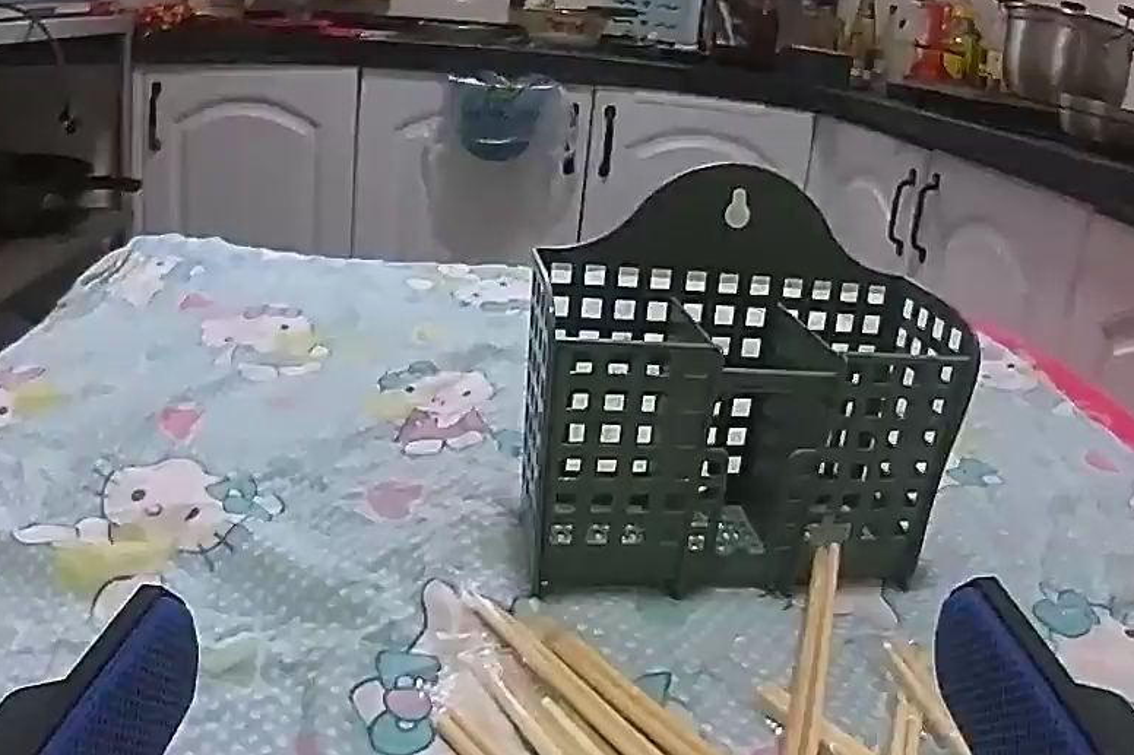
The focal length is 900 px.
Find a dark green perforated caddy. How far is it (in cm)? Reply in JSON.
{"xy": [735, 390], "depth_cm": 32.7}
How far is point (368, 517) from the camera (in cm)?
38.7
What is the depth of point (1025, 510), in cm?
43.9
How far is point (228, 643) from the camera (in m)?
0.294
